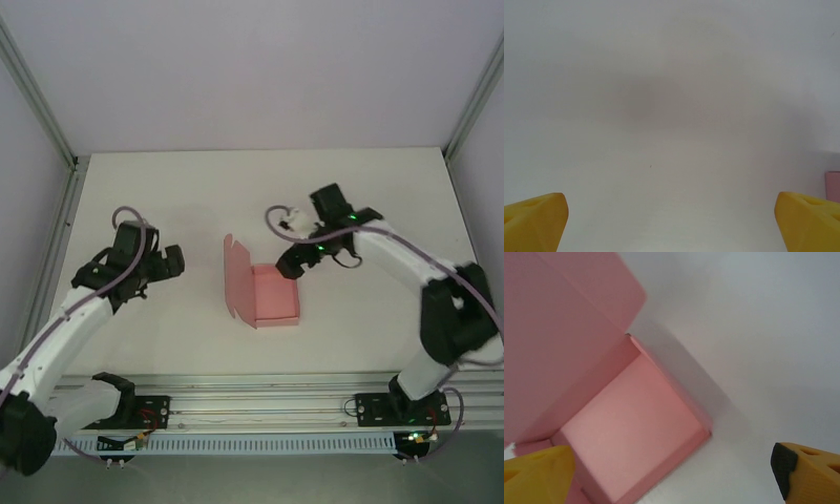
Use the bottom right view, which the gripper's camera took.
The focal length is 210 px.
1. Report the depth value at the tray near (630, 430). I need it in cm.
Approximately 20.3cm.
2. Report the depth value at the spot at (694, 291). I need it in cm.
Approximately 20.8cm.
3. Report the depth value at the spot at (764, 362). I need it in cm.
Approximately 18.8cm.
